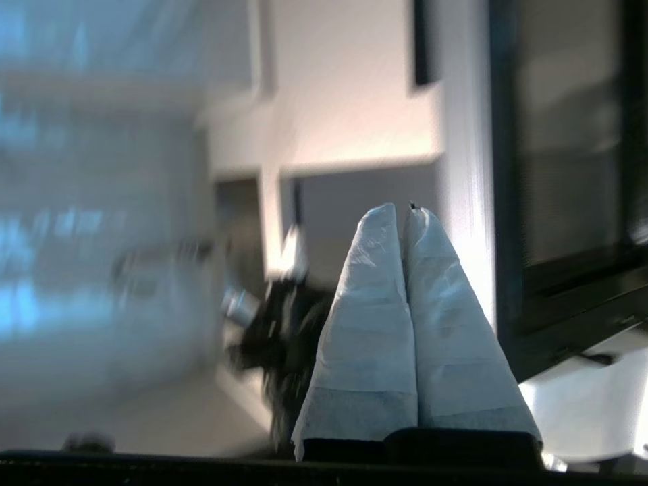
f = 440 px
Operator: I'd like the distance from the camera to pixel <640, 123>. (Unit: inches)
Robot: Approximately 15.7 inches
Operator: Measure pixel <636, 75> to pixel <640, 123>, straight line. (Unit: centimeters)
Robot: Approximately 4.5 centimeters
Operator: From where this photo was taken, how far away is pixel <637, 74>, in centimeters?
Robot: Approximately 39.1 centimeters
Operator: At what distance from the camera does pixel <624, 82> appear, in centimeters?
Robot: Approximately 39.8 centimeters
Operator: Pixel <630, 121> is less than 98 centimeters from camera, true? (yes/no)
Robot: Yes
